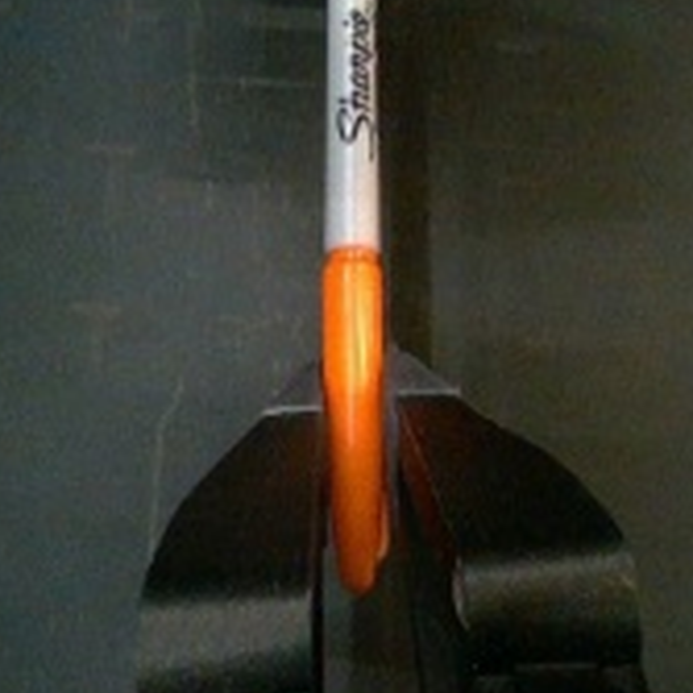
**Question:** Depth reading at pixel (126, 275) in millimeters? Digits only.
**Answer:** 162

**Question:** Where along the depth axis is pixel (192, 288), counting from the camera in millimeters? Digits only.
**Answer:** 163

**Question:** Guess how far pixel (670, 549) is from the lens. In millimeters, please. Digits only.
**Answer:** 162

